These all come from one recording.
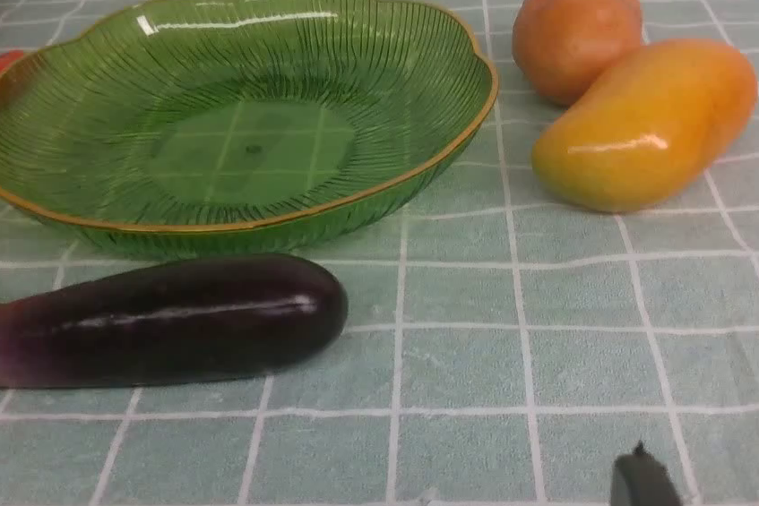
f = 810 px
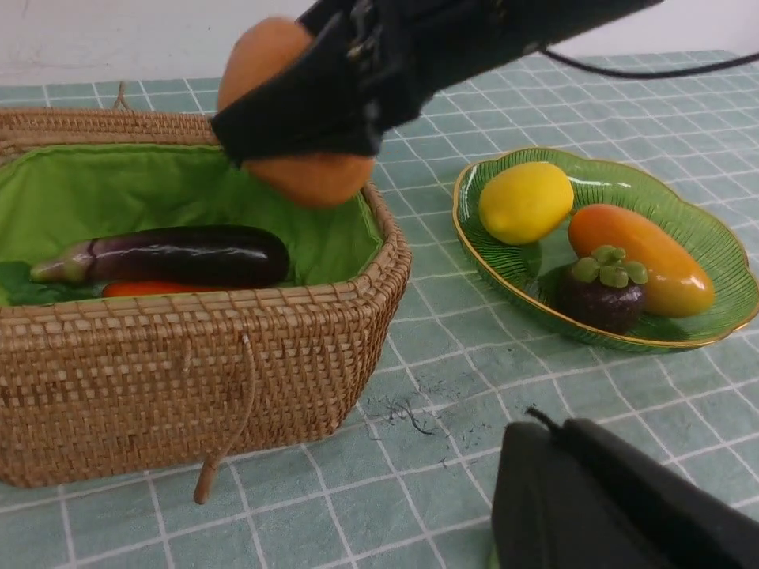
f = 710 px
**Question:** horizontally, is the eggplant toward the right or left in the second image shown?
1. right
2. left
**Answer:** 2. left

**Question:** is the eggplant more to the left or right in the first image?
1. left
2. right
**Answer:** 1. left

